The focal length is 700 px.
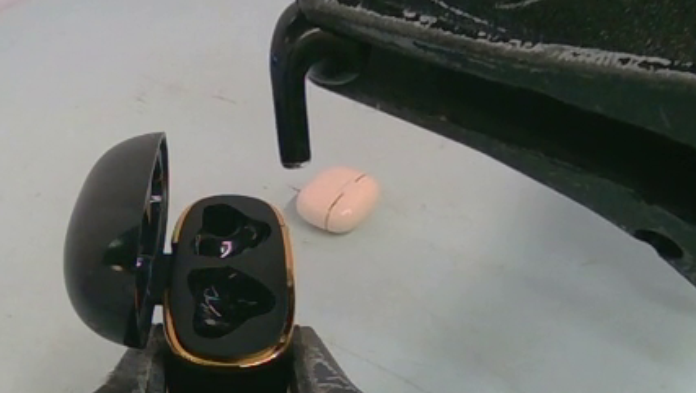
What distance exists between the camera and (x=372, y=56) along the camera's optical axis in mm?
138

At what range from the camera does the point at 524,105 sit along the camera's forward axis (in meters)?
0.133

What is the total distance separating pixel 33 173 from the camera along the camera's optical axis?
0.491m

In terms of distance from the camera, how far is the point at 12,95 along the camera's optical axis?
1.904 ft

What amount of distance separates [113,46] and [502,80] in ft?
1.980

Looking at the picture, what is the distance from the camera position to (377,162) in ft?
1.730

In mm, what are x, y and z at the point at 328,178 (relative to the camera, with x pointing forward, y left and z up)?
(467, 14, 11)

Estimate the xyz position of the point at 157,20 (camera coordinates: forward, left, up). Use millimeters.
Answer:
(710, 196, 179)

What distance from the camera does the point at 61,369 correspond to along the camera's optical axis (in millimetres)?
352

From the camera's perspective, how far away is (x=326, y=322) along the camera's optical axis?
39.5 cm

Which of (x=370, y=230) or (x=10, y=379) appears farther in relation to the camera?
(x=370, y=230)

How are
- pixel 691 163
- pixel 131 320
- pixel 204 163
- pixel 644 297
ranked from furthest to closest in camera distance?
pixel 204 163 → pixel 644 297 → pixel 691 163 → pixel 131 320

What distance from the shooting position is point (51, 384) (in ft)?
1.128

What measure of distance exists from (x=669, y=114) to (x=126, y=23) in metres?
0.665

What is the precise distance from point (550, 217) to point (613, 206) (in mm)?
360

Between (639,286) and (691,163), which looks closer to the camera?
(691,163)

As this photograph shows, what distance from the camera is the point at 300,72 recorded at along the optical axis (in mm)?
135

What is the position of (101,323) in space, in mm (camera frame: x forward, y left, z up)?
(107, 39, -20)

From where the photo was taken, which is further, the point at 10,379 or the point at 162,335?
the point at 10,379

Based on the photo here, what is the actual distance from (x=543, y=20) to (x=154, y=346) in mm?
87

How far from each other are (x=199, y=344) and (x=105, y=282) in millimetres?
19

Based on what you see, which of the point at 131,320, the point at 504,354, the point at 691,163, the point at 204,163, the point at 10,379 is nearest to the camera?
the point at 131,320

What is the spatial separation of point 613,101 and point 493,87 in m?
0.023
